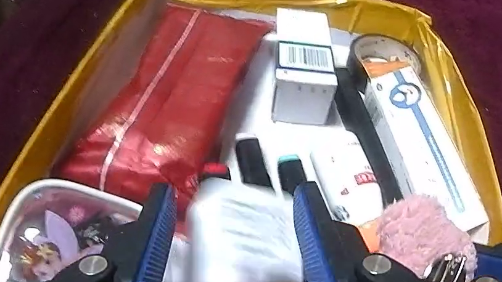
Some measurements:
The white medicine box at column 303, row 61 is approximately 0.035 meters in width.
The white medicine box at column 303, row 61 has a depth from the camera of 0.217 meters.
